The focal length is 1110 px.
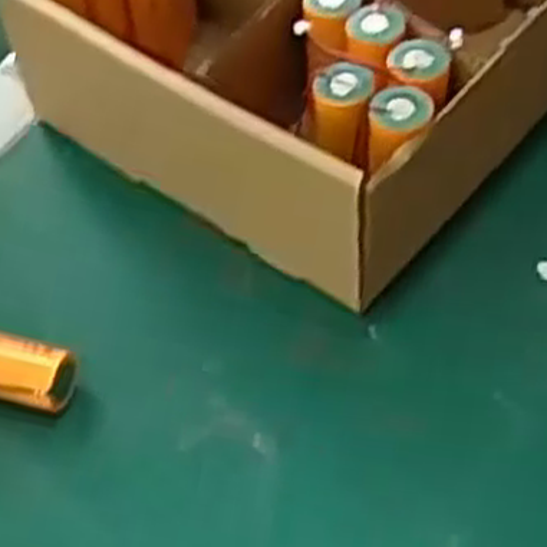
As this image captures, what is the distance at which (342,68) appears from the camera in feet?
1.300

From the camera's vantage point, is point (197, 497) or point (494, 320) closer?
point (197, 497)

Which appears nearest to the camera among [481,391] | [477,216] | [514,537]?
[514,537]

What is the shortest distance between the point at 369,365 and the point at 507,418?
2.07 inches

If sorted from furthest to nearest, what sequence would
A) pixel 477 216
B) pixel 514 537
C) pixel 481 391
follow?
1. pixel 477 216
2. pixel 481 391
3. pixel 514 537

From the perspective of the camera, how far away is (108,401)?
0.398 m

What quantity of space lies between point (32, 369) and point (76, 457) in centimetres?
3.5

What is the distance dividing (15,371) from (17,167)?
0.121m

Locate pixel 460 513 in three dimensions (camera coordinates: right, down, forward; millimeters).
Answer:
(62, 80, 367)

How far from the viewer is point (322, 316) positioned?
41.7 cm

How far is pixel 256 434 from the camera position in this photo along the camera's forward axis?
15.26 inches

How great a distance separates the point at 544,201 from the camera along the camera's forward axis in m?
0.450

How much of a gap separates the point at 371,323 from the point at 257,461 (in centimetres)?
7.1

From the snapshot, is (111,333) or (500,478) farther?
(111,333)

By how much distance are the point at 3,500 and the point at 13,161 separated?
0.159m

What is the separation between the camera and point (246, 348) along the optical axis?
410 millimetres

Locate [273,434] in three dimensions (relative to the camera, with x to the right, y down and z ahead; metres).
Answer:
(0.000, 0.057, 0.388)

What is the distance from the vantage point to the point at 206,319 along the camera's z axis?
0.417 metres

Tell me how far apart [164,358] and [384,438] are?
86 mm

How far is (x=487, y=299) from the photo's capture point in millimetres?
420

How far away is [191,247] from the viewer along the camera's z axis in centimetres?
43.7

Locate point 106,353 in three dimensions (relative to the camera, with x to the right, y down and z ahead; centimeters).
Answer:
(-6.2, 3.0, 41.1)

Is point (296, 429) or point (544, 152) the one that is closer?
point (296, 429)
